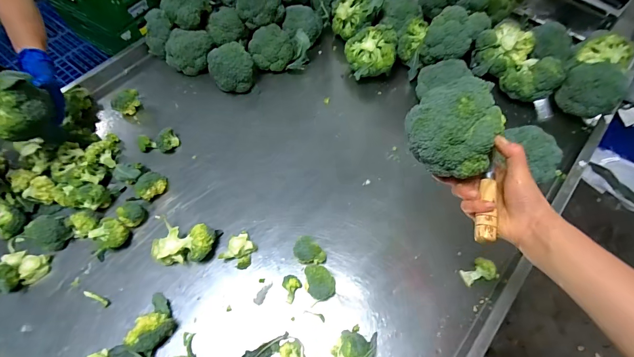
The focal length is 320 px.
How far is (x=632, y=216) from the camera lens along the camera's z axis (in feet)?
4.463

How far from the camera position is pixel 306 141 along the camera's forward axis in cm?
75.9

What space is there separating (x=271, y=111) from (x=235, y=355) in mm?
535

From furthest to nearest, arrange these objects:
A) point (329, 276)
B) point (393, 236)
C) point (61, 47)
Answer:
point (61, 47), point (393, 236), point (329, 276)

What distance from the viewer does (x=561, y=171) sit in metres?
0.670

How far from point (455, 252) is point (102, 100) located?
901 mm

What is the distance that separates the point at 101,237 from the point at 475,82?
0.679 metres

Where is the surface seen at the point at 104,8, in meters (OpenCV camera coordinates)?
(-0.953, -0.763, 1.445)

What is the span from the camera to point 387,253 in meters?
0.611

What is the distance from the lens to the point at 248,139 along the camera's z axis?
0.758m

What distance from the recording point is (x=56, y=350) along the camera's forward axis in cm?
55.4

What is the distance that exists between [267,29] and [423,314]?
2.398ft

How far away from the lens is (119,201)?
703mm

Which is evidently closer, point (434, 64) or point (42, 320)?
point (42, 320)

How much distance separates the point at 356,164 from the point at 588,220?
4.144 ft

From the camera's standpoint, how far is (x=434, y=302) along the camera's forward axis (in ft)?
1.875

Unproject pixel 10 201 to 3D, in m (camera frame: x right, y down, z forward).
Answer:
(-0.634, 0.048, 0.667)

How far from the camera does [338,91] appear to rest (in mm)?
830

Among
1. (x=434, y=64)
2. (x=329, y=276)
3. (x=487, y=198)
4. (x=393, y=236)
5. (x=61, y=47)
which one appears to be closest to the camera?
(x=487, y=198)

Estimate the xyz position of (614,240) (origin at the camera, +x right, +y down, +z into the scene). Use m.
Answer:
(1.233, 0.259, 1.339)

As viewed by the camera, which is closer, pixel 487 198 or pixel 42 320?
pixel 487 198

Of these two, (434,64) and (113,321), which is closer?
(113,321)

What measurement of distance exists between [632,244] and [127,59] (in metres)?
1.963
